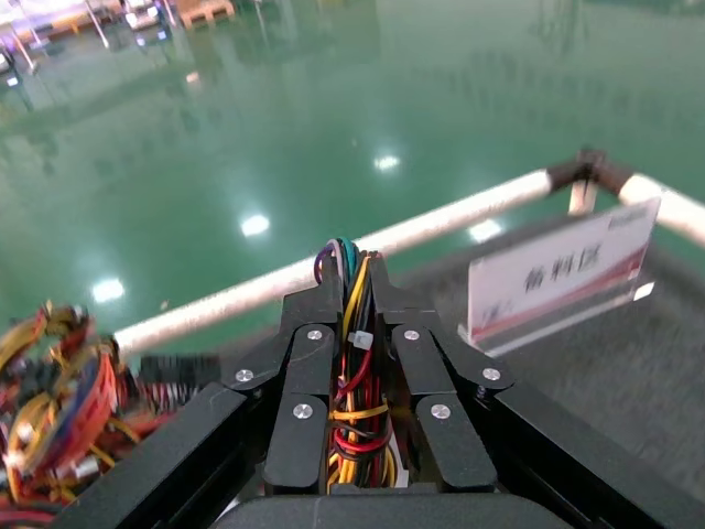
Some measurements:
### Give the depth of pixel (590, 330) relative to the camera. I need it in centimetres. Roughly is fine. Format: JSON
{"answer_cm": 45}

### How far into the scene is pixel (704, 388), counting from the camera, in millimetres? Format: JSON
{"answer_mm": 395}

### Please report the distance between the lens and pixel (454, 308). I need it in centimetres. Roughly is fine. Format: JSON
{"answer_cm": 50}

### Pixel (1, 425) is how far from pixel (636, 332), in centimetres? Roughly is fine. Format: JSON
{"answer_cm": 50}

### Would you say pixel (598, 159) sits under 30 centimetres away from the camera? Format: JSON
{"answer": false}

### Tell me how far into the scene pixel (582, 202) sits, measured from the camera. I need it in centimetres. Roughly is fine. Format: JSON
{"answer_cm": 58}

